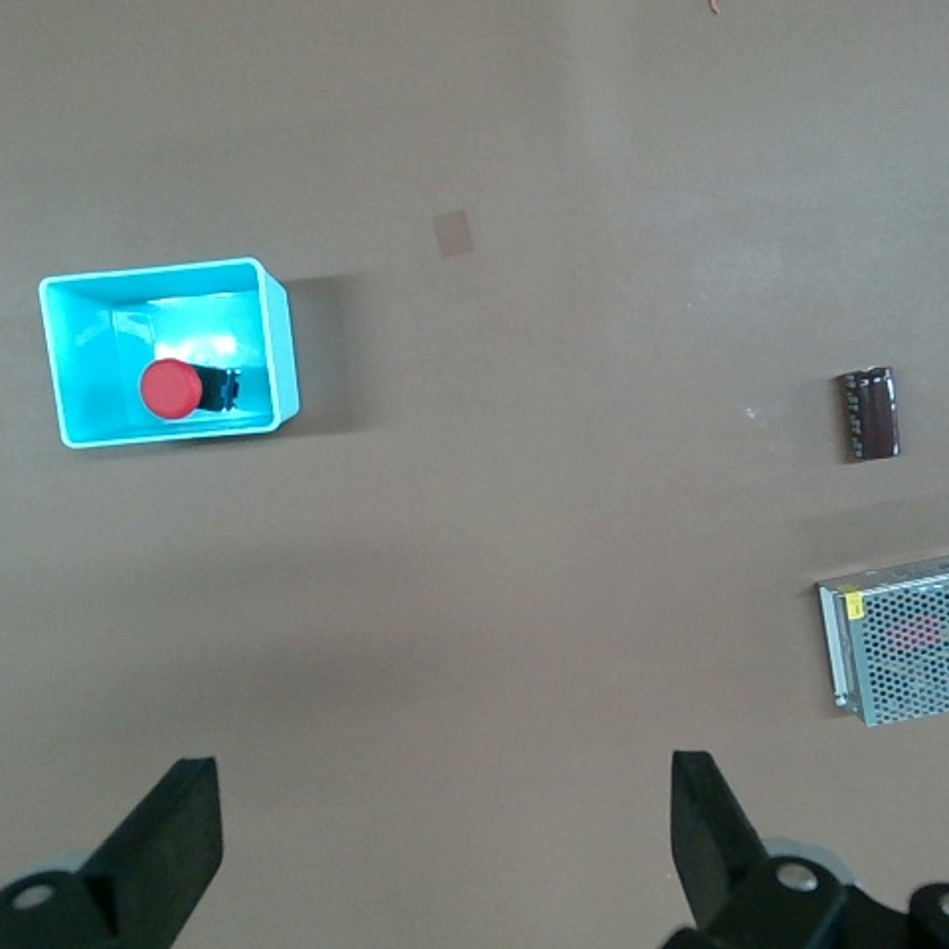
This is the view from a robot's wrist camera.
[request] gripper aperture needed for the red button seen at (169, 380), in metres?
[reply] 0.037 m.
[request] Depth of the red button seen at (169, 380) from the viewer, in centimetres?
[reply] 47.6 cm.
